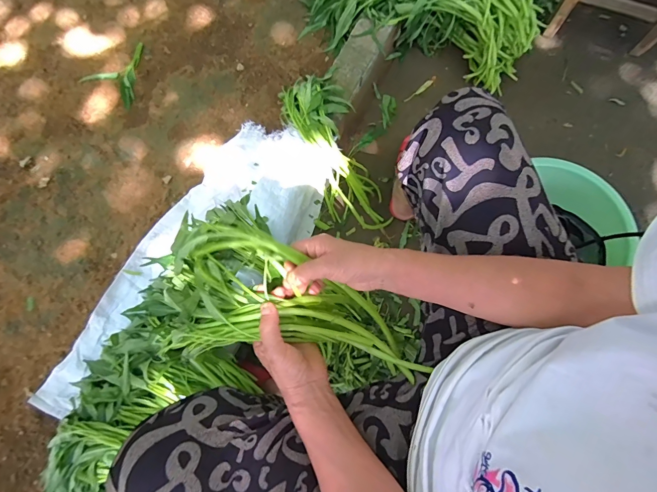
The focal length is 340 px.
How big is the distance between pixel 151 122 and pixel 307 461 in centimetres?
92.9

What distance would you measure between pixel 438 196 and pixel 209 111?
2.493 feet

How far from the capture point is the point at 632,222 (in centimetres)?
77.7

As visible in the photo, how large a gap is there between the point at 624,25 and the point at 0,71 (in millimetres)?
1837

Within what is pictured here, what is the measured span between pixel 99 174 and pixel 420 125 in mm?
833

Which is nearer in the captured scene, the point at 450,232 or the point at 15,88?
the point at 450,232

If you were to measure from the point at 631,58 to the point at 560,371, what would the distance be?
1.252 m

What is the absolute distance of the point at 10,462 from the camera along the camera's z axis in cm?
67.4

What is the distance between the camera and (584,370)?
0.260 m

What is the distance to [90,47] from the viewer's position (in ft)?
3.292

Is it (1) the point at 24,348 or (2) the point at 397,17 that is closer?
(1) the point at 24,348

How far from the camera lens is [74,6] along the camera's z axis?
3.465 ft

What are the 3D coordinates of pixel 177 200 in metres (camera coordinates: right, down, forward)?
(-0.378, -0.114, 0.856)

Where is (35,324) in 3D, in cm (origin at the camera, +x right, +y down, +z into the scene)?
(-63.6, 17.1, 74.2)

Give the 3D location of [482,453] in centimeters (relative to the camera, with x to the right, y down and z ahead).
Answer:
(12.5, 16.9, 27.8)

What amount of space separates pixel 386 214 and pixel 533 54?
704mm

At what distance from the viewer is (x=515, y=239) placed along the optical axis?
0.398m

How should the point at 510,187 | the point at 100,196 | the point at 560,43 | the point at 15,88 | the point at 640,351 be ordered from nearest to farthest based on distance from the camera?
the point at 640,351 → the point at 510,187 → the point at 100,196 → the point at 15,88 → the point at 560,43

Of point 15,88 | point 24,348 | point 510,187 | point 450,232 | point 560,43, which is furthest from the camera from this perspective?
point 560,43

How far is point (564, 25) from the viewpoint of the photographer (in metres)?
1.037

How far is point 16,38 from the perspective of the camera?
102.5 centimetres

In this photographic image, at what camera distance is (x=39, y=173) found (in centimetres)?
87.5

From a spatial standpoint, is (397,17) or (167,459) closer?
(167,459)
